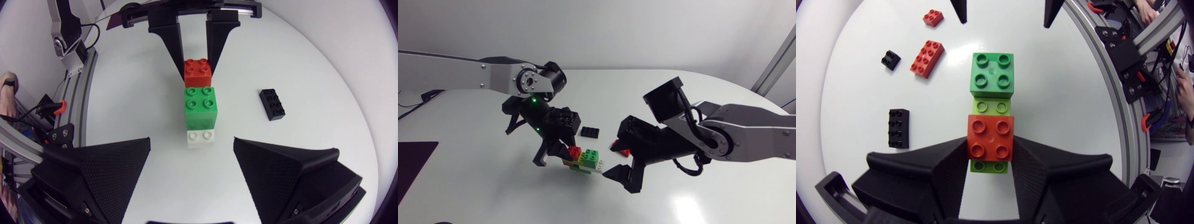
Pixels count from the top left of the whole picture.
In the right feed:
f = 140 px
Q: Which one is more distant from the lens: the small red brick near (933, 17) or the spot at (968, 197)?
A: small red brick near (933, 17)
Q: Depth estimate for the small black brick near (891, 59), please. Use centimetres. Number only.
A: 21.6
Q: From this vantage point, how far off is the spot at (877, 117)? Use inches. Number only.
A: 8.3
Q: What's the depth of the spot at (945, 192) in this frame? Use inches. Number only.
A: 1.9
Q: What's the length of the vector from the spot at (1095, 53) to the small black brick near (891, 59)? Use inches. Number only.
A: 15.7
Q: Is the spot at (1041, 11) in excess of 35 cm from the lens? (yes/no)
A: no
